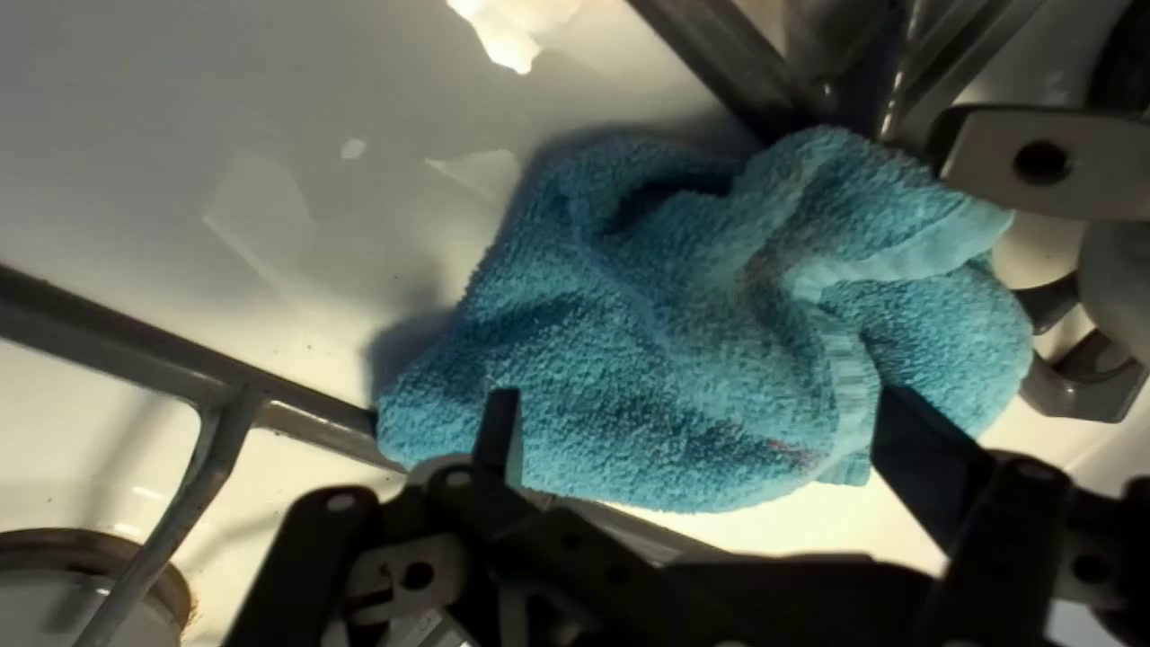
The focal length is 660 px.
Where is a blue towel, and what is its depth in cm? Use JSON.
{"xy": [664, 296], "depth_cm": 16.5}
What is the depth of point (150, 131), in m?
0.14
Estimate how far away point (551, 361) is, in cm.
18.5
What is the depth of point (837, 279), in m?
0.18
